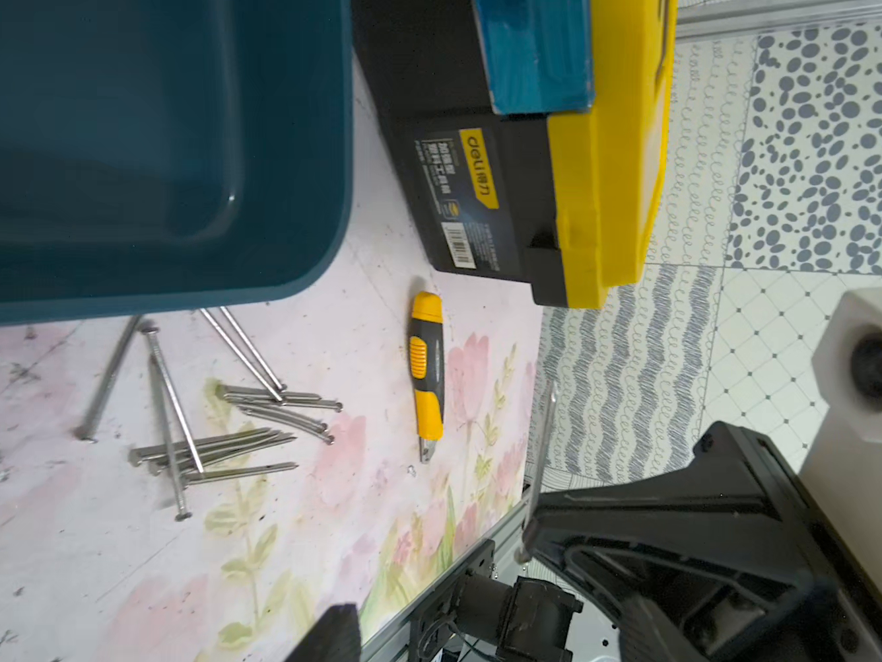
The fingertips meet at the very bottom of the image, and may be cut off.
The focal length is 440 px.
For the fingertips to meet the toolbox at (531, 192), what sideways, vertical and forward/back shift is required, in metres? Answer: 0.028 to the right / 0.057 up / 0.253 forward
